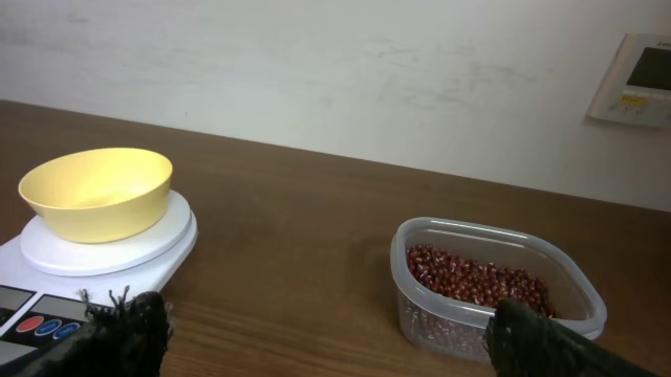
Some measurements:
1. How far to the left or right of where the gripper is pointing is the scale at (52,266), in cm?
left 23.1 cm
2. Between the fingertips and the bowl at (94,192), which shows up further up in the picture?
the bowl at (94,192)
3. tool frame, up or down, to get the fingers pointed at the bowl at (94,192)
down
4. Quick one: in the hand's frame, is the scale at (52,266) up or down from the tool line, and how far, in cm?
down 10.3 cm
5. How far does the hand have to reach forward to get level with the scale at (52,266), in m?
0.152 m
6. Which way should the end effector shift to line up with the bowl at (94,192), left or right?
left
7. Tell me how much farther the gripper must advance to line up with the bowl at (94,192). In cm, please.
24.7 cm
